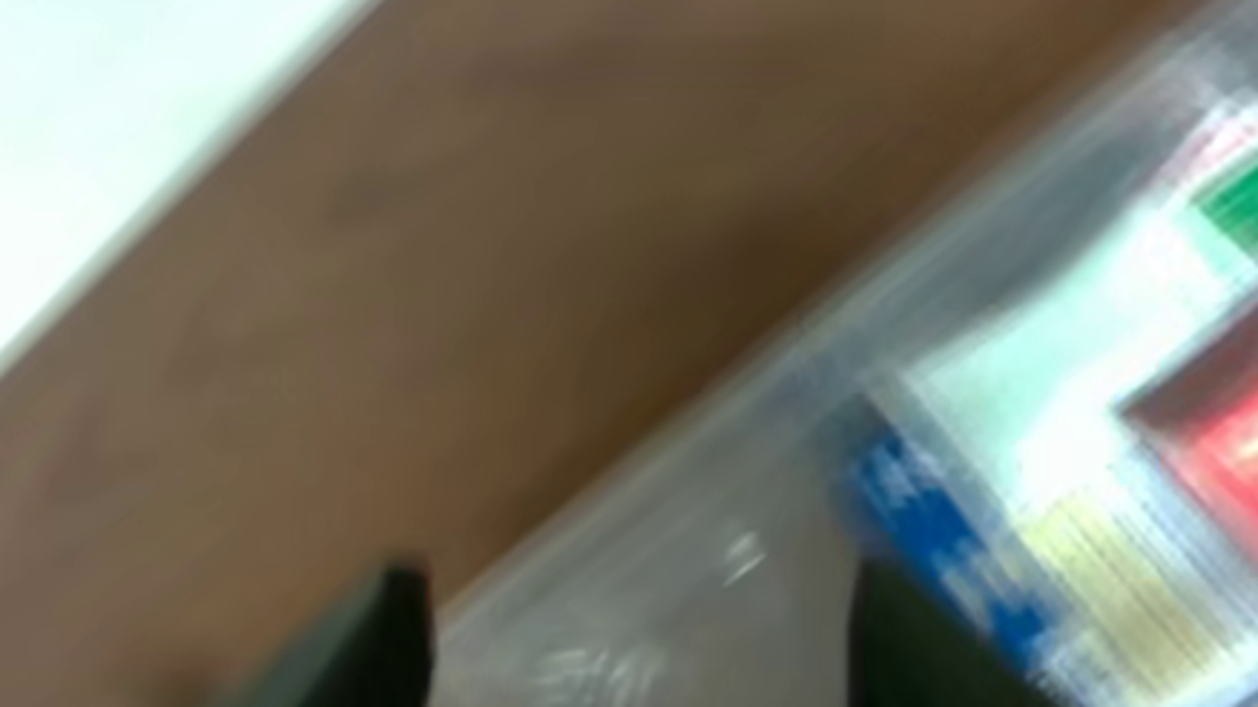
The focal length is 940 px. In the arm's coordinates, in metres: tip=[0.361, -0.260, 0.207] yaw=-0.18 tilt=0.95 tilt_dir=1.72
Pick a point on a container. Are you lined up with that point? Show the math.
Container: at (644, 642)
Where the gripper would land if lowered vertically: (902, 660)
Error right in the image: about -0.083 m
Error up in the image: about 0.006 m
Image right, in the arm's axes = (cos(yaw), sin(yaw)) = (cos(-0.18), sin(-0.18)) = (0.984, -0.179)
Image up, in the arm's axes = (-sin(yaw), cos(yaw)) = (0.179, 0.984)
Move = error right * image right + error up * image up = -0.083 * (0.984, -0.179) + 0.006 * (0.179, 0.984) = (-0.081, 0.021) m
Goal = tip + move = (0.361, -0.260) + (-0.081, 0.021) = (0.280, -0.239) m
Distance to move = sqrt((-0.081)^2 + 0.021^2) = 0.084 m
Lined up (within 0.02 m)? 0.084 >= 0.02, so no
